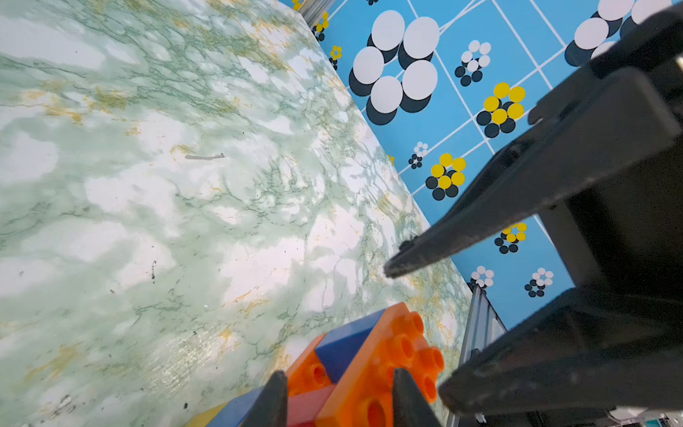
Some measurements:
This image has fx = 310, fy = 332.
I want to know how far the spot at 97,278 is from the camera. (Unit: cm)
About 17.3 cm

What depth does the camera see the spot at 251,315 at (cm)?
About 23.9 cm

How far is the spot at 97,278 from the spot at 251,315 (cm)?
About 10.4 cm

is the spot at 284,19 behind the spot at 334,52 depth-wise
True or false?
False

